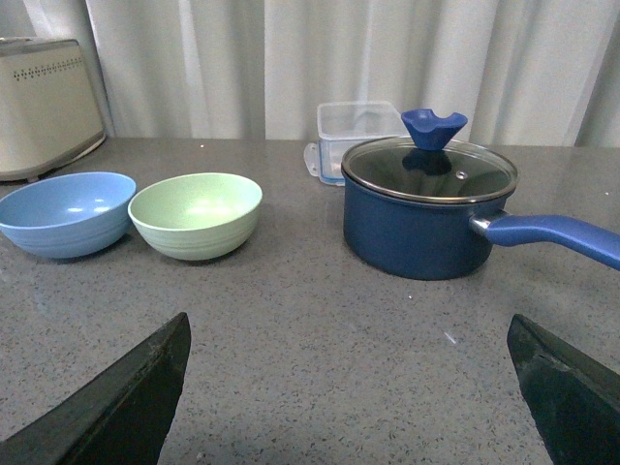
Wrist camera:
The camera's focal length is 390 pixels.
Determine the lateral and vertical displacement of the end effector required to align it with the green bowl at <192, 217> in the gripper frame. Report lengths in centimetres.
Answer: 14.6 cm to the left; 13.4 cm down
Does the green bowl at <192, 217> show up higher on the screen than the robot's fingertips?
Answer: Yes
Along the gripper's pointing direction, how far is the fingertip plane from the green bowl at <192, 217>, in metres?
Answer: Roughly 0.321 m
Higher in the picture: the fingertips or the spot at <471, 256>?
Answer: The spot at <471, 256>
